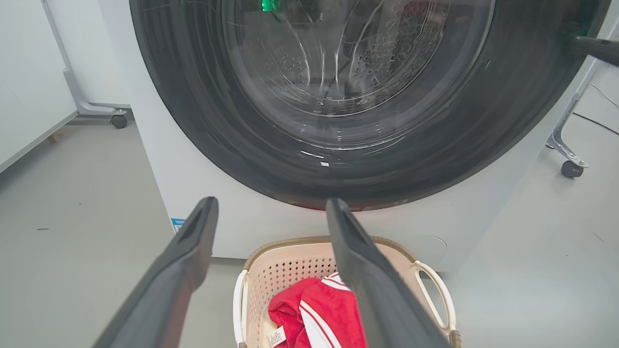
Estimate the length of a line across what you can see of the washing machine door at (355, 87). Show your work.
Actual span ≈ 45.4 cm
Opposite edges: (156, 87), (565, 87)
Apparent span = 565 - 156 = 409 px
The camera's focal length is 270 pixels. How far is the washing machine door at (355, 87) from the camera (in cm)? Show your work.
Depth = focal length × actual span / apparent span = 270 × 45.4 / 409 = 30.0 cm
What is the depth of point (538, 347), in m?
0.457
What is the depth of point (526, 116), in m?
0.293
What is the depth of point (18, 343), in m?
0.452
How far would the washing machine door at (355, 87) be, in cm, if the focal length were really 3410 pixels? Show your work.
Depth = focal length × actual span / apparent span = 3410 × 45.4 / 409 = 378.5 cm
